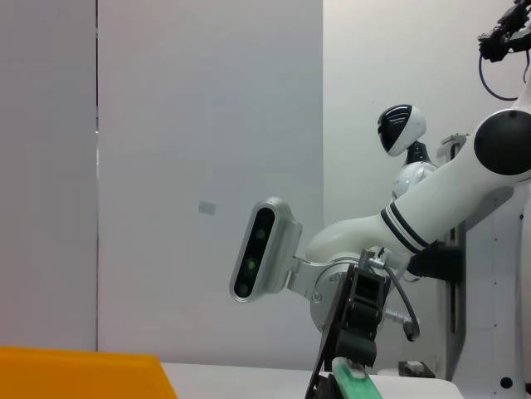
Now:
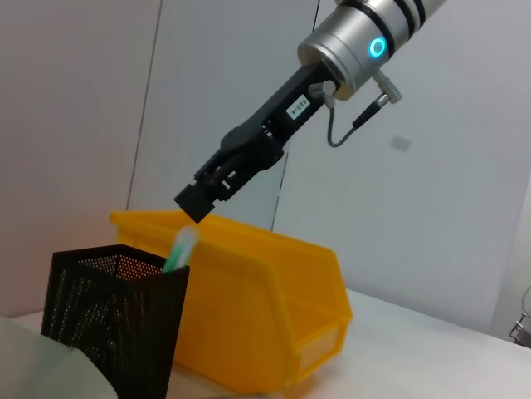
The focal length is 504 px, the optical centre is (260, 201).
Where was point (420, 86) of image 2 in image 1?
[213, 152]
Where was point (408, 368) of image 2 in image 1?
out of view
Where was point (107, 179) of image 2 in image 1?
out of view
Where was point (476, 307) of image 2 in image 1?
[308, 347]
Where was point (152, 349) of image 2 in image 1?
out of view
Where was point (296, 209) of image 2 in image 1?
[119, 295]
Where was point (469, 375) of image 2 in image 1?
out of view
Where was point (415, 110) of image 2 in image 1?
[213, 174]
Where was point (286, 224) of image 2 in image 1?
[111, 312]
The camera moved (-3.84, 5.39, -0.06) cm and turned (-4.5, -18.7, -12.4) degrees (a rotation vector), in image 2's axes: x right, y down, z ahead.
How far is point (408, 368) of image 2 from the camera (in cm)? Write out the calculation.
Match in image 1: out of view, so can't triangulate
Depth by eye ≈ 57.8 cm
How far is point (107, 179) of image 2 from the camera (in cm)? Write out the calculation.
Match in image 1: out of view, so can't triangulate
Depth by eye ≈ 56.8 cm
